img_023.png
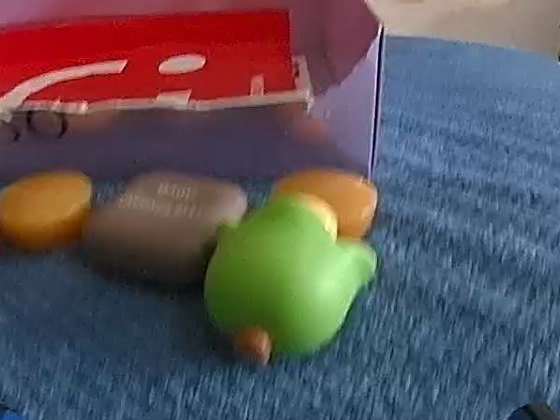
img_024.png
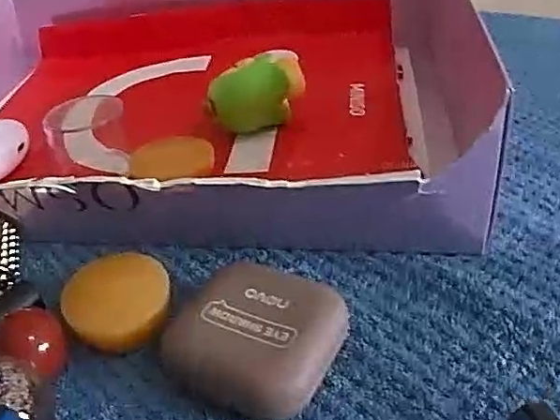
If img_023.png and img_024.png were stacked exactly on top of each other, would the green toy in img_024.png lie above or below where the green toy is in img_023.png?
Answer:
above
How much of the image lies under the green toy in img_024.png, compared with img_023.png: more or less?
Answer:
more
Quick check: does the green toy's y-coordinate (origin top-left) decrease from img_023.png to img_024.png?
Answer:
yes
